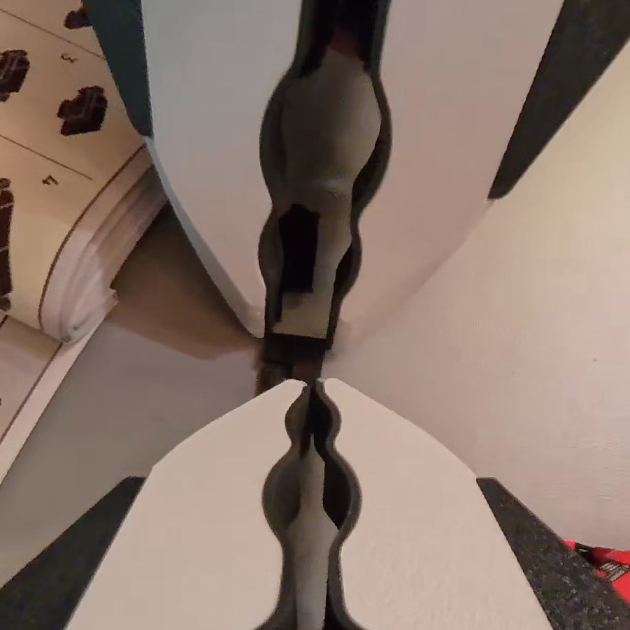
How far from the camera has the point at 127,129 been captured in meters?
0.157

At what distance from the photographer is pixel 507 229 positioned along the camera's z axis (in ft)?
0.553

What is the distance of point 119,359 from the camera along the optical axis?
154 mm

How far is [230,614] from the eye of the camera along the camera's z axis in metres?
0.066

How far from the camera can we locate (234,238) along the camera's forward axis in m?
0.126

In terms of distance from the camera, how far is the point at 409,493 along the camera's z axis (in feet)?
0.289

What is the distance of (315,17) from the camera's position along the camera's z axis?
0.107m

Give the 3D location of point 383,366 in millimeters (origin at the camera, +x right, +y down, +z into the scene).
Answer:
(19, 16, 155)

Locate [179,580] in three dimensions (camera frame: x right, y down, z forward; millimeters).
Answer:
(-18, 36, 71)

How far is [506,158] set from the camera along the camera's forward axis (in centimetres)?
11.1

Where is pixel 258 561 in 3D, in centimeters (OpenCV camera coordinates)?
(-0.8, 3.5, 7.4)

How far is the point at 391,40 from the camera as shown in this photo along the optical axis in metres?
0.103
